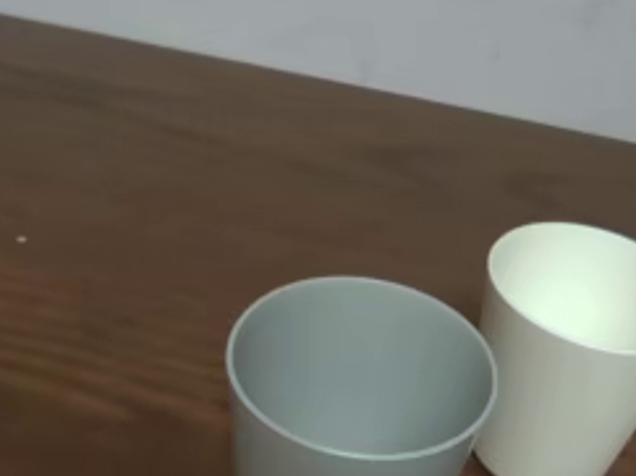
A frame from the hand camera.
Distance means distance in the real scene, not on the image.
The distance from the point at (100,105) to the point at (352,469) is 14.9 in.
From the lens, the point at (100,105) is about 21.2 in away.
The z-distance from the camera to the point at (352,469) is 8.4 in.
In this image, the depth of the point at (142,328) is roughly 14.6 in.
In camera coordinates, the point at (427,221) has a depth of 18.6 in.
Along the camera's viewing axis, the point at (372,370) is 11.3 in out.
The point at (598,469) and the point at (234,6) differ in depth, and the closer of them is the point at (598,469).
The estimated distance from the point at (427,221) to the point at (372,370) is 7.8 in.
